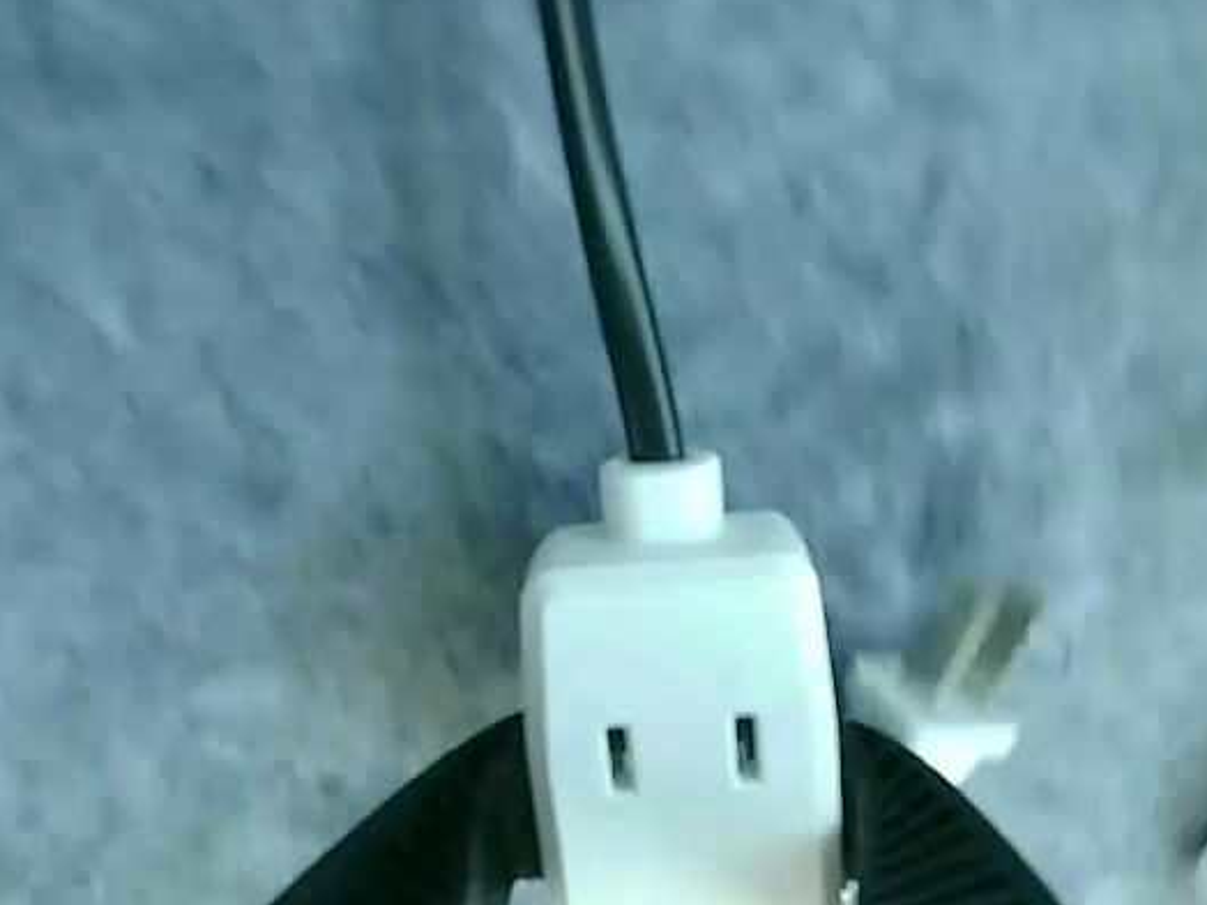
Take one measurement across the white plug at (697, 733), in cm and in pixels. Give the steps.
Real span ≈ 3.0 cm
Edges: (529, 748), (837, 722)
Span in the image = sqrt((837 - 529)^2 + (748 - 722)^2) = 309 px
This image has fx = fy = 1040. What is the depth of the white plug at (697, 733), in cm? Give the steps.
Distance = focal length * real span / span in the image = 1040 * 3.0 / 309 = 10.1 cm
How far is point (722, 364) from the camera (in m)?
0.125
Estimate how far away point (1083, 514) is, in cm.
14.1
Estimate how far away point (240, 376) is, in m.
0.119
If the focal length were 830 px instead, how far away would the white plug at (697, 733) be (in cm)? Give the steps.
Distance = focal length * real span / span in the image = 830 * 3.0 / 309 = 8.1 cm
